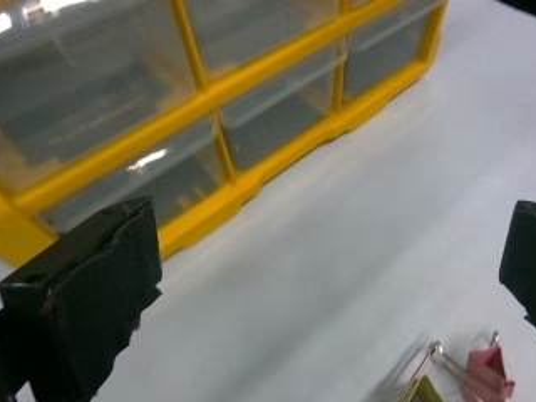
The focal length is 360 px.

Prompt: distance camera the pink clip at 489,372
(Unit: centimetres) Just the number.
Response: 19.7

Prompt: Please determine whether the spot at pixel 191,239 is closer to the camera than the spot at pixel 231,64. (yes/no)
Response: no

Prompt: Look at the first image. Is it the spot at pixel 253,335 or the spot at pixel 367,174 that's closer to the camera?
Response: spot at pixel 253,335

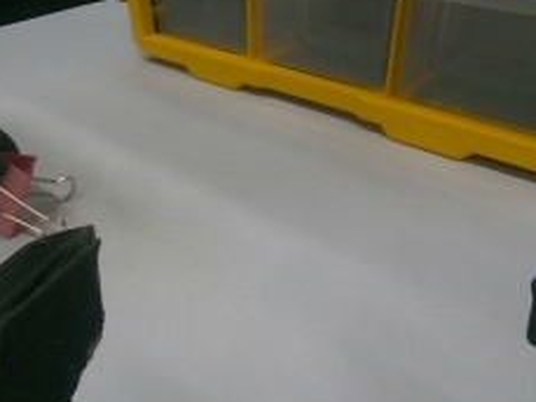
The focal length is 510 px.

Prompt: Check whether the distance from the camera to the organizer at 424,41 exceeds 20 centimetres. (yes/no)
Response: yes

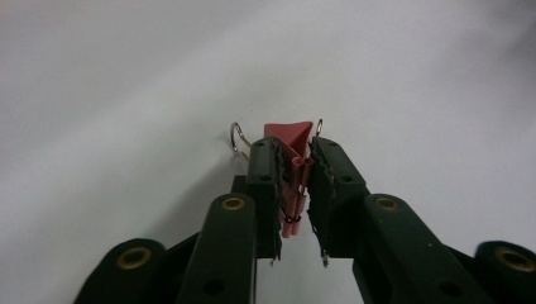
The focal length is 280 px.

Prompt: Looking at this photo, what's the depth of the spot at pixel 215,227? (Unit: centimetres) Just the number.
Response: 6.4

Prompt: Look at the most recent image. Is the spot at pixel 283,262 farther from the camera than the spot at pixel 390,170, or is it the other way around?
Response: spot at pixel 390,170

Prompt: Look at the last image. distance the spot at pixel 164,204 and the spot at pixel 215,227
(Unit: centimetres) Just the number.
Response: 7.8

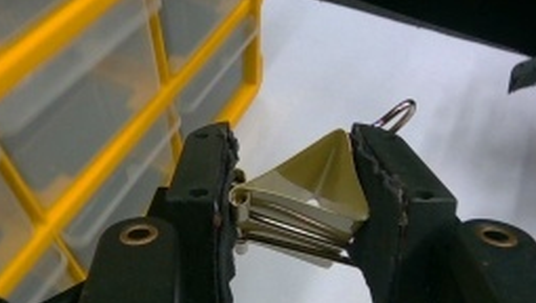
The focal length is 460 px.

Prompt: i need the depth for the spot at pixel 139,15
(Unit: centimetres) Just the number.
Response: 23.9

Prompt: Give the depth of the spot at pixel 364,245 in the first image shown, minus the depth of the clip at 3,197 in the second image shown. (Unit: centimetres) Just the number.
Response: 3.8

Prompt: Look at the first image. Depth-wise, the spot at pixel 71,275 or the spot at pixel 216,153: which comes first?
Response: spot at pixel 71,275

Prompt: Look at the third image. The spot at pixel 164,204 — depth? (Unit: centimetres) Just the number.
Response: 13.1

